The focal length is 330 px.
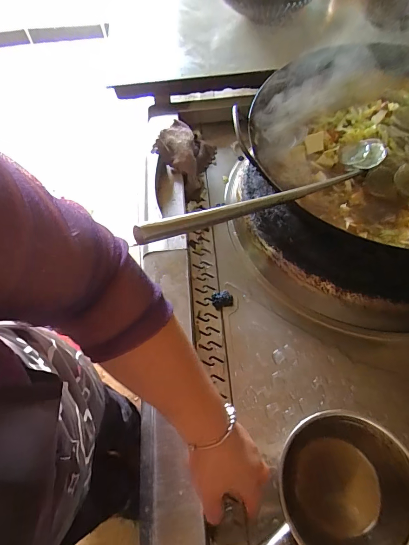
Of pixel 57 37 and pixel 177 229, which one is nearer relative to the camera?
pixel 177 229

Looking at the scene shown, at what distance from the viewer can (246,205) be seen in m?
0.386

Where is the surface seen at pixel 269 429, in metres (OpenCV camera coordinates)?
(0.093, 0.224, 0.469)

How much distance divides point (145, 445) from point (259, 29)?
981mm

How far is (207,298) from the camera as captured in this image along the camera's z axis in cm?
57.8

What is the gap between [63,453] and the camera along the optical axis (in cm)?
33.7

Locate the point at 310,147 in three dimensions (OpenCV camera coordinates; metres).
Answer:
(0.181, -0.214, 0.561)

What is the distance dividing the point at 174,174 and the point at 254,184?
16.8 cm

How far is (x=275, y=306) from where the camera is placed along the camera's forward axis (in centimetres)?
56.5

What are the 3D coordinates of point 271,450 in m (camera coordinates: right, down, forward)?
(0.093, 0.248, 0.457)

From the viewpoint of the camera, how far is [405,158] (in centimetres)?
52.4

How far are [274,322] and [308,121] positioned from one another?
0.357 meters

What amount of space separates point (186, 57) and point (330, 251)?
0.614m

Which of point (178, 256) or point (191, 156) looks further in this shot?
point (191, 156)

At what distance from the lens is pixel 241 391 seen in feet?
1.615

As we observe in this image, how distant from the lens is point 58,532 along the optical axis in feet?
1.094

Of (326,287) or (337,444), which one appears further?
(326,287)

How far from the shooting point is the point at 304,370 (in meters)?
0.503

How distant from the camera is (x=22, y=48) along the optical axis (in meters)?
1.916

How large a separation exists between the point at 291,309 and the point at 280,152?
256mm

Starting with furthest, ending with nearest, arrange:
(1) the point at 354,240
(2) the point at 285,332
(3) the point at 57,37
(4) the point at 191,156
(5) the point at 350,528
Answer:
(3) the point at 57,37, (4) the point at 191,156, (2) the point at 285,332, (1) the point at 354,240, (5) the point at 350,528

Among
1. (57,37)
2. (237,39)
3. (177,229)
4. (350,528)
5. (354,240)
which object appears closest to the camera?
(177,229)

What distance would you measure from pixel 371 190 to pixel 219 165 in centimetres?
32.7
